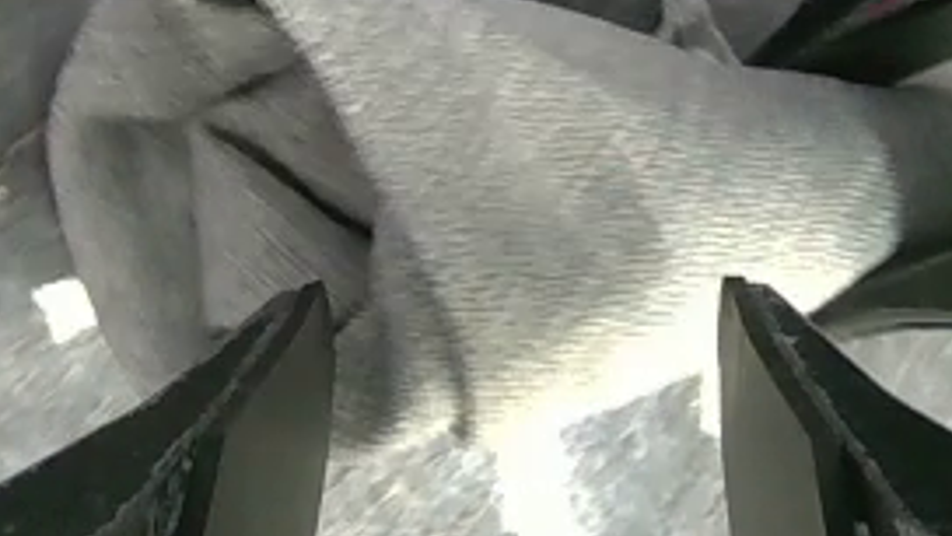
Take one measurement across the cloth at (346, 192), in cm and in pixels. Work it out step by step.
True size ~ 11.4 cm
Opposite edges: (49, 155), (879, 259)
Apparent size = sqrt((879 - 49)**2 + (259 - 155)**2) = 836 px
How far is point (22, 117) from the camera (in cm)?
16.1
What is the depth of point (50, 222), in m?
0.167
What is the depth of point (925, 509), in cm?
8.5
